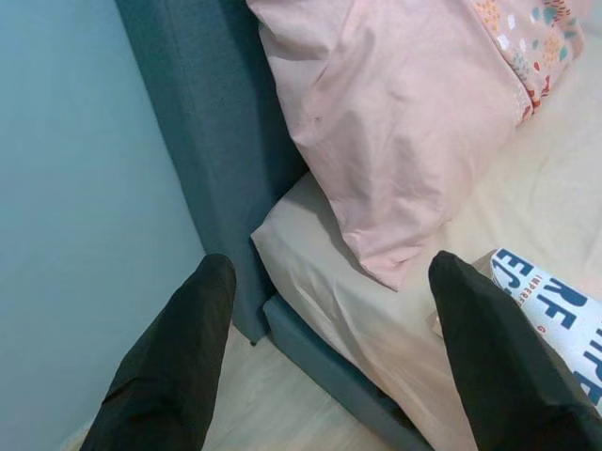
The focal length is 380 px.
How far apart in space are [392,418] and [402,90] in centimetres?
44.2

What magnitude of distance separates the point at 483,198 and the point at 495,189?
2.8 centimetres

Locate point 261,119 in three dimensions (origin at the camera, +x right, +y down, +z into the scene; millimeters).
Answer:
(-51, -131, 479)

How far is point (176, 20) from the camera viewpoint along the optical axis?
35.2cm

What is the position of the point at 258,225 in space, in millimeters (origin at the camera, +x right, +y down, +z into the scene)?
(-66, 2, 578)

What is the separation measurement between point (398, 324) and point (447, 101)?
0.254 meters

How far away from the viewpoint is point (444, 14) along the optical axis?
403mm

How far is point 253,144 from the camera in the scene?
0.493 metres

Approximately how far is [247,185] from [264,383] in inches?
18.87

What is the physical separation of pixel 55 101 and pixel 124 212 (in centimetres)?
16.8

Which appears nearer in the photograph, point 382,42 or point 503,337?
point 503,337

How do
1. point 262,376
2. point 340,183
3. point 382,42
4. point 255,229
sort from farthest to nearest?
1. point 262,376
2. point 255,229
3. point 340,183
4. point 382,42

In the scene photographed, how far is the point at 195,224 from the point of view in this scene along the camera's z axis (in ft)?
2.013

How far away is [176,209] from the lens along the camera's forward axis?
0.575 m

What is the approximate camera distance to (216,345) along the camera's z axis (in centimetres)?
8.3

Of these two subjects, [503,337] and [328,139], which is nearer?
[503,337]

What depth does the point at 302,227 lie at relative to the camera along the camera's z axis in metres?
0.525

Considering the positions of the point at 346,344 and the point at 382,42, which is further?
the point at 346,344

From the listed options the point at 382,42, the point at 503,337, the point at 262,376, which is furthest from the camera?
the point at 262,376

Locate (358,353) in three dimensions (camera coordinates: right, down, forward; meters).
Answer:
(0.073, 0.166, 0.490)

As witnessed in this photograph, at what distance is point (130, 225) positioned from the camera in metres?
0.531

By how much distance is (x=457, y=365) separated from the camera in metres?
0.087

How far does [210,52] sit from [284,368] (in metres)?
0.652
